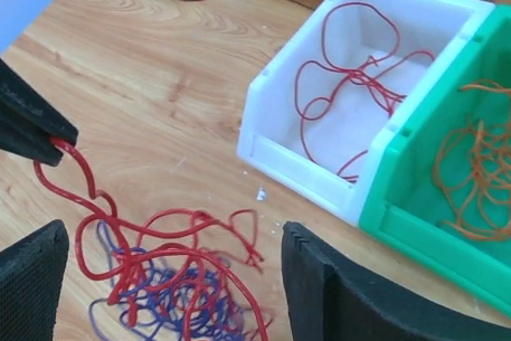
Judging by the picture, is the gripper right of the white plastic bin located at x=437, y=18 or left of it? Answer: left
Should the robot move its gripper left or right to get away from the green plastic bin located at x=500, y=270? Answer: left
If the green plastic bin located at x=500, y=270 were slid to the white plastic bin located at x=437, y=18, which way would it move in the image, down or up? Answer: up
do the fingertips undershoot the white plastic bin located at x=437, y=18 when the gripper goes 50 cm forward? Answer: No
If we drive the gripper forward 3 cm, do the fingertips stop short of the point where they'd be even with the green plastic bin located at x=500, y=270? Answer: Yes
